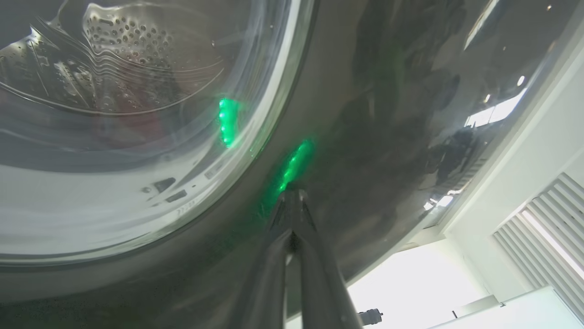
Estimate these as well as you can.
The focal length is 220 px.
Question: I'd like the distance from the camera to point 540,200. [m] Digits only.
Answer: 1.88

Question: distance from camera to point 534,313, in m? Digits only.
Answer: 1.12

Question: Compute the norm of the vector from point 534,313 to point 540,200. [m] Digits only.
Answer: 1.30

